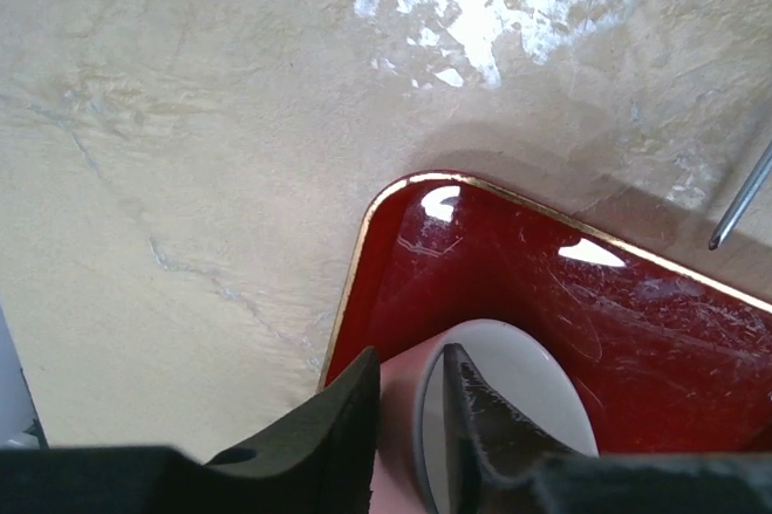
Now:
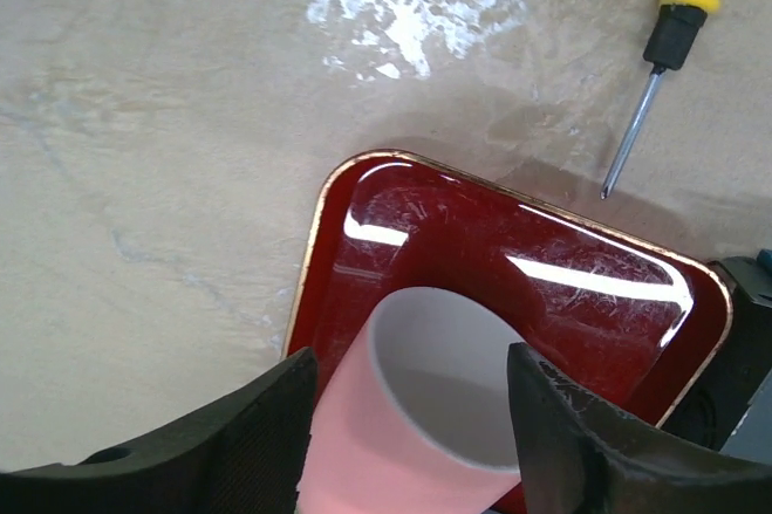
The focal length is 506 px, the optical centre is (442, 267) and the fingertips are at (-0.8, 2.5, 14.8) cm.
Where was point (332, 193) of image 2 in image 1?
[378, 217]
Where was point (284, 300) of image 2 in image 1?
[324, 323]
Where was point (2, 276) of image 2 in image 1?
[51, 274]
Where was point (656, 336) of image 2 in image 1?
[764, 407]
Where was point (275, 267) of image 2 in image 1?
[316, 289]
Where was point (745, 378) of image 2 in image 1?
out of view
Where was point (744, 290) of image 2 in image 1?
out of view
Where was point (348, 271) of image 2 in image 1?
[396, 298]
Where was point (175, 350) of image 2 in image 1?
[214, 361]
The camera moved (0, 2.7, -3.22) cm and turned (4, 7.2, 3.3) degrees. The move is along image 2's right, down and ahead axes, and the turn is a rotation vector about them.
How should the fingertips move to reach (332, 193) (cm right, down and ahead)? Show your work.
Match in image 1: (378, 217)
Lens distortion: small
Corrected for the turn = (378, 217) rotated by (-4, -7.2, -3.3) degrees = (311, 257)
Shift in y = 257 − 193 = 64 px
Pixels from centre = 257 − 267 = -10 px
Depth = (focal length × move down − pixels from centre × move ahead) ÷ shift = (506 × 2.7 − (-10) × (-3.22)) ÷ 64 = (1366.2 − 32.2) ÷ 64 = 1334 ÷ 64 = 20.8 cm
Right of the camera = (x − centre x) × depth ÷ focal length = (332 − 442) × 20.8 ÷ 506 = -4.5 cm
Down from the camera = (y − centre y) × depth ÷ focal length = (193 − 267) × 20.8 ÷ 506 = -3.0 cm
From the fingertips = (right, down, depth) − fingertips = (-4.5, -3.0, 20.8) − (-0.8, 2.5, 14.8) = (-3.7, -5.5, 6.0) cm
Between the fingers? no
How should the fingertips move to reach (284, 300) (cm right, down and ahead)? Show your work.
Match in image 1: (324, 323)
Lens distortion: small
Corrected for the turn = (324, 323) rotated by (-4, -7.2, -3.3) degrees = (258, 371)
Shift in y = 371 − 300 = 71 px
Pixels from centre = 371 − 267 = 104 px
Depth = (focal length × move down − pixels from centre × move ahead) ÷ shift = (506 × 2.7 − 104 × (-3.22)) ÷ 71 = (1366.2 − (-334.88)) ÷ 71 = 1701.08 ÷ 71 = 24.0 cm
Right of the camera = (x − centre x) × depth ÷ focal length = (284 − 442) × 24.0 ÷ 506 = -7.5 cm
Down from the camera = (y − centre y) × depth ÷ focal length = (300 − 267) × 24.0 ÷ 506 = 1.6 cm
From the fingertips = (right, down, depth) − fingertips = (-7.5, 1.6, 24.0) − (-0.8, 2.5, 14.8) = (-6.7, -0.9, 9.2) cm
Between the fingers? no
